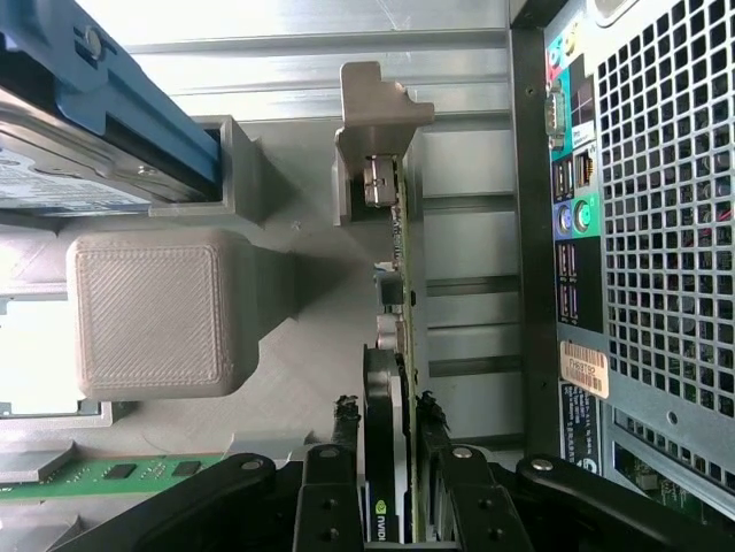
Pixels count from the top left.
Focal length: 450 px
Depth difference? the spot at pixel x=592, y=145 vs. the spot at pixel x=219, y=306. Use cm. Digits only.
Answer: 9.5
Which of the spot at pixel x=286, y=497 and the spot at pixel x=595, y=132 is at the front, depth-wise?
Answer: spot at pixel x=286, y=497
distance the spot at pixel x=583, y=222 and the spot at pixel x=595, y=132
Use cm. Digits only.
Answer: 3.4
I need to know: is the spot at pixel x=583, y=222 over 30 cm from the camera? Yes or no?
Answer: No.
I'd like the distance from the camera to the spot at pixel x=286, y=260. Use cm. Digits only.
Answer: 20.0
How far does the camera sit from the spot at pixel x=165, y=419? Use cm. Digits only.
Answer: 21.3
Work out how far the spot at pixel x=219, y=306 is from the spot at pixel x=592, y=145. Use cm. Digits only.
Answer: 15.5
